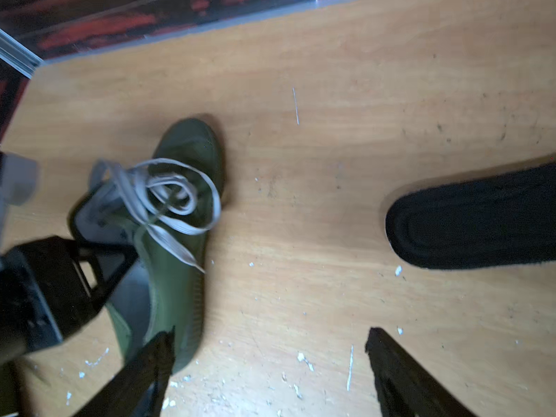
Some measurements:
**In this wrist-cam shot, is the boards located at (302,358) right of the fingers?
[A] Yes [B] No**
[A] Yes

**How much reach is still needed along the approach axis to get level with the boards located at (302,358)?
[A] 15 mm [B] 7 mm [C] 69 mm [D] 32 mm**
[C] 69 mm

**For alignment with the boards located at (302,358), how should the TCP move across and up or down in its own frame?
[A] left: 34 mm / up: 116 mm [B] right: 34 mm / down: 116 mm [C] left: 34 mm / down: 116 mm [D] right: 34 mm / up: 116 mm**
[B] right: 34 mm / down: 116 mm

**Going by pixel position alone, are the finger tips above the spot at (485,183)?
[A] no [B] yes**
[A] no

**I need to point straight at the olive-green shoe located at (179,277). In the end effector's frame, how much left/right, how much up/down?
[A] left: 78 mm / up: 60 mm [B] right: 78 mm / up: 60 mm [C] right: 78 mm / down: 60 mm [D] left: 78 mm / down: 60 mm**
[D] left: 78 mm / down: 60 mm

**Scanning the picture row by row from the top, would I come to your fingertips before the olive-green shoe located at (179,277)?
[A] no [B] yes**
[A] no

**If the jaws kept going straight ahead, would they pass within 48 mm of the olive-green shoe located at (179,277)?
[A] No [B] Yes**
[A] No

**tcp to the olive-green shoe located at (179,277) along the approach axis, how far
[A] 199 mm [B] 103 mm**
[B] 103 mm

